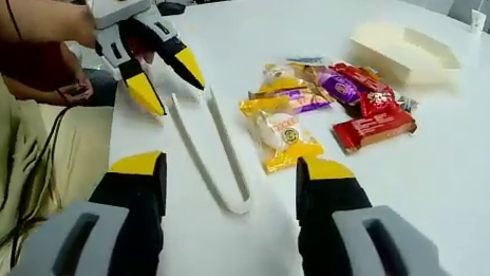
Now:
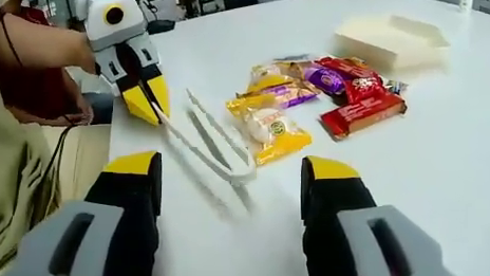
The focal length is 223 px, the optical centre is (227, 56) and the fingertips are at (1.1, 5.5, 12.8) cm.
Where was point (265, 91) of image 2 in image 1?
[278, 93]
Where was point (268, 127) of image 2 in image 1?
[282, 134]
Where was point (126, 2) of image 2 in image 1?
out of view
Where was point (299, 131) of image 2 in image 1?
[311, 140]
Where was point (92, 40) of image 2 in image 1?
[96, 18]
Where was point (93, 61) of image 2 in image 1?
[94, 40]
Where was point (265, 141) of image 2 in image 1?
[277, 148]
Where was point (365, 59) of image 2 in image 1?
[379, 71]
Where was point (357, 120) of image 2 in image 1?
[369, 135]
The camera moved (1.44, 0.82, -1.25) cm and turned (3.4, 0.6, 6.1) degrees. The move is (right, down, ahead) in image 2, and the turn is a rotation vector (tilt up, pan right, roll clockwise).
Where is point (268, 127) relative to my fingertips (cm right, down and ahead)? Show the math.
Match in image 1: (282, 134)
Lens distortion: small
With the camera's turn undone = (282, 134) rotated by (-3.4, -0.6, -6.1) degrees = (290, 143)
Disparity in x = 290 - 268 = 22 px
Pixels from centre = 290 - 227 = 63 px
Depth = (focal length × move right - pixels from centre × move ahead) / disparity = (223 × 1.44 - 63 × (-1.25)) / 22 = (321.12 - (-78.75)) / 22 = 399.87 / 22 = 18.2 cm
Right of the camera ≈ 3.6 cm
Down from the camera ≈ 6.0 cm
Offset = (right, down, depth) - fingertips = (3.6, 6.0, 18.2) - (1.1, 5.5, 12.8) = (2.5, 0.5, 5.4) cm
Would the fingertips close on that exact spot? no
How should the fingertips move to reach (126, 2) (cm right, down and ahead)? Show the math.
Match in image 1: out of view, so can't triangulate
Depth by eye ≈ 23.7 cm
Right of the camera ≈ -11.8 cm
Down from the camera ≈ -6.3 cm
Offset = (right, down, depth) - fingertips = (-11.8, -6.3, 23.7) - (1.1, 5.5, 12.8) = (-12.9, -11.8, 10.9) cm
Would the fingertips close on that exact spot? no
